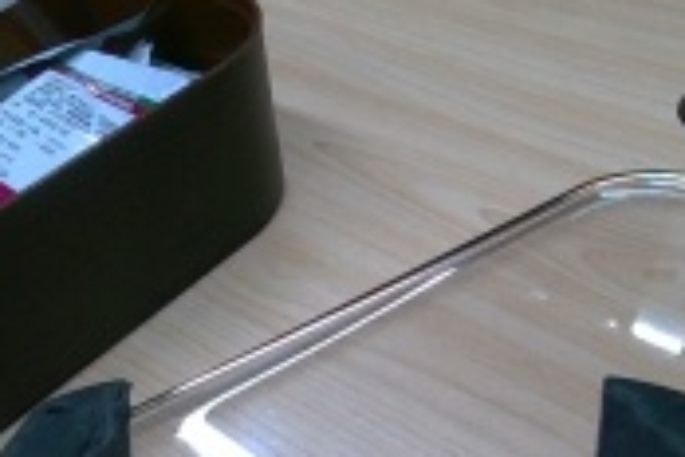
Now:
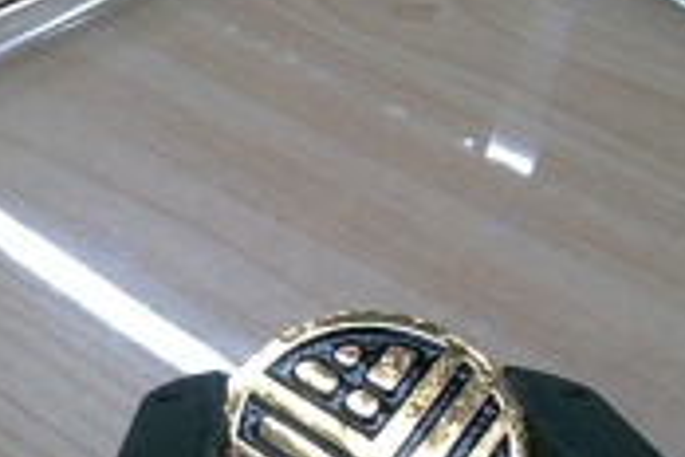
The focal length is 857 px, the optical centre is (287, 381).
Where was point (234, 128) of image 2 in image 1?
[548, 356]
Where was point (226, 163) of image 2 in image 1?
[547, 381]
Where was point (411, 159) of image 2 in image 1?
[673, 382]
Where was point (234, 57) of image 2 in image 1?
[539, 306]
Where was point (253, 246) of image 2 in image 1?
[575, 437]
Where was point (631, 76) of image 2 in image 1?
out of view
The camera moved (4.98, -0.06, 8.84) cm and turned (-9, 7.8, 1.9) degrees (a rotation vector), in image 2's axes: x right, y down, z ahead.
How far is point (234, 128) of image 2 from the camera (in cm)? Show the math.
Match in image 1: (548, 356)
Lens distortion: small
With the camera's turn undone = (548, 356) rotated by (9, -7.8, -1.9) degrees = (425, 216)
Shift in x = 425 − 234 = 191 px
Pixels from centre = 425 − 287 = 138 px
Depth = (focal length × move right − pixels from centre × move ahead) / shift = (857 × 4.98 − 138 × 8.84) / 191 = (4267.86 − 1219.92) / 191 = 3047.94 / 191 = 16.0 cm
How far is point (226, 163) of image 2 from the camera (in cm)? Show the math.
Match in image 1: (547, 381)
Lens distortion: small
With the camera's turn undone = (547, 381) rotated by (9, -7.8, -1.9) degrees = (424, 241)
Shift in x = 424 − 226 = 198 px
Pixels from centre = 424 − 287 = 137 px
Depth = (focal length × move right − pixels from centre × move ahead) / shift = (857 × 4.98 − 137 × 8.84) / 198 = (4267.86 − 1211.08) / 198 = 3056.78 / 198 = 15.4 cm
